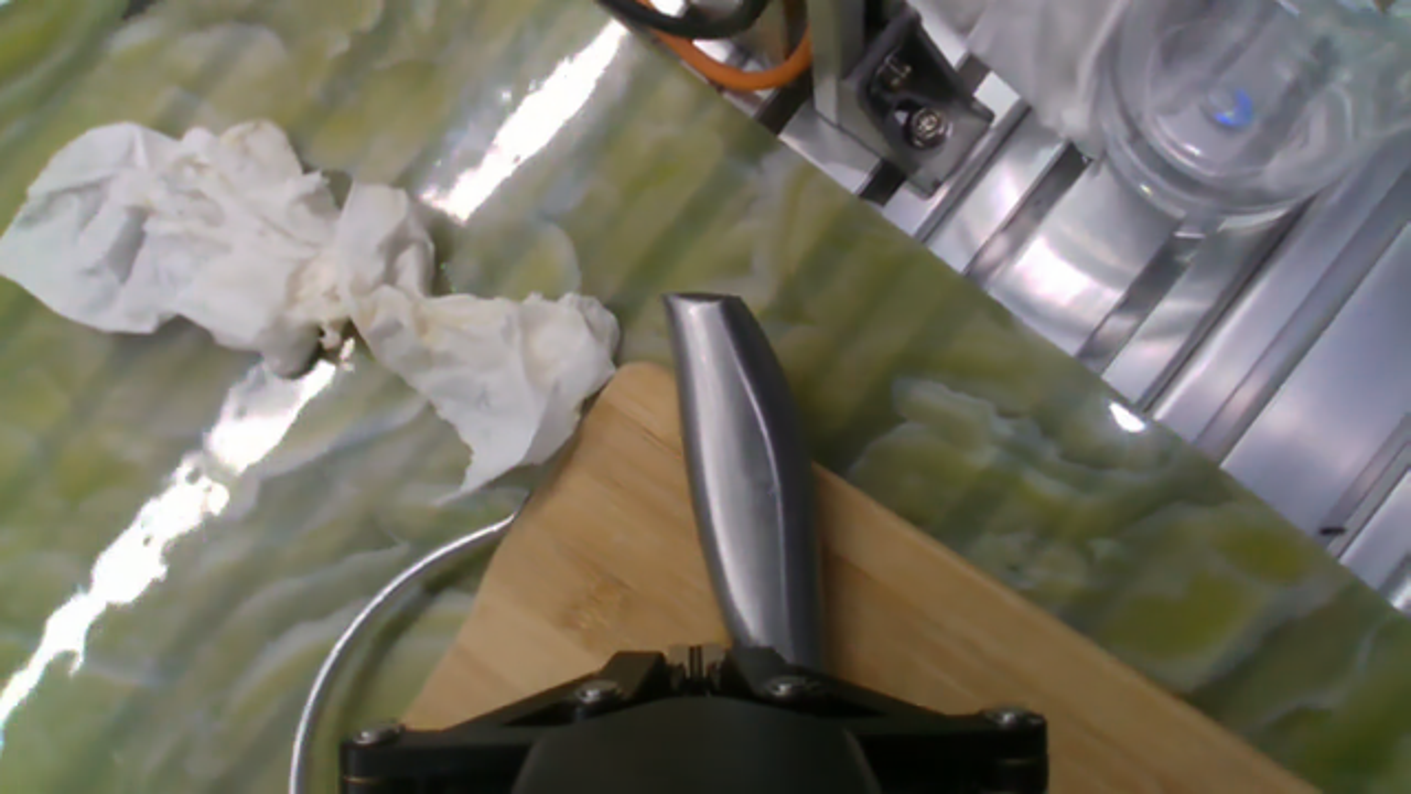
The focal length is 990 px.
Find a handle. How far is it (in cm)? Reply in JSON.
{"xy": [746, 453], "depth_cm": 25.1}
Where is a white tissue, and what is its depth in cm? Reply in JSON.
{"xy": [188, 228], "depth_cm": 31.1}
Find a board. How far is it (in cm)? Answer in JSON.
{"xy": [596, 592], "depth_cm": 28.0}
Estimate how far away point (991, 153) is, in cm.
29.9
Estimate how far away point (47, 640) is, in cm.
31.8
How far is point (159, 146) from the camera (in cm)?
32.0
